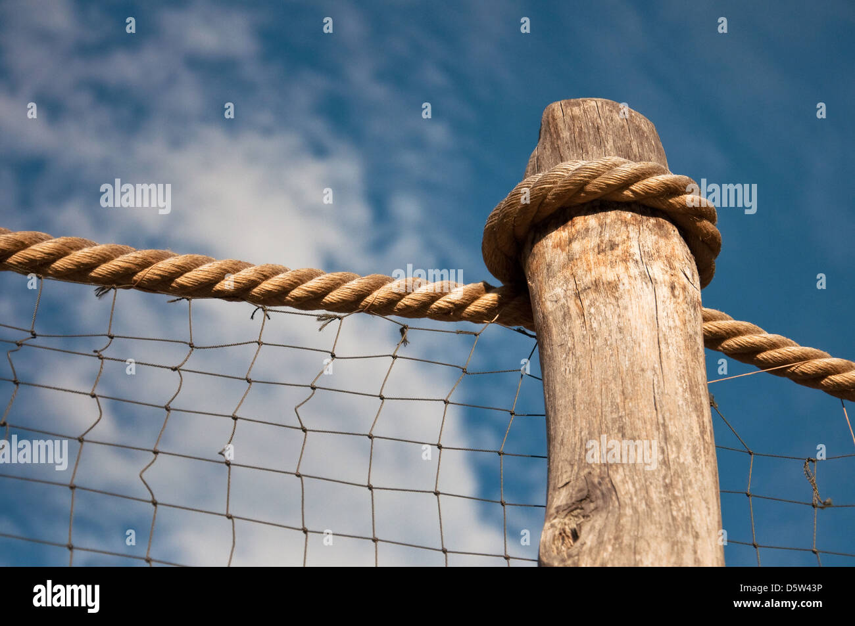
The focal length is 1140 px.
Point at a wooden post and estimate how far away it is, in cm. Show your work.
Pixel: (618, 364)
Opposite edges: (590, 98), (642, 563)
Size in pixels = √((642 − 590)² + (563 − 98)²) = 468 px
Actual size ≈ 42.0 cm
Distance = focal length × actual size ÷ size in pixels = 1140 × 42.0 ÷ 468 = 102.3 cm
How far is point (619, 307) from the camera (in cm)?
105.0
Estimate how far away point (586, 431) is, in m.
0.99
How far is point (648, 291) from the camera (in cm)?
106.2
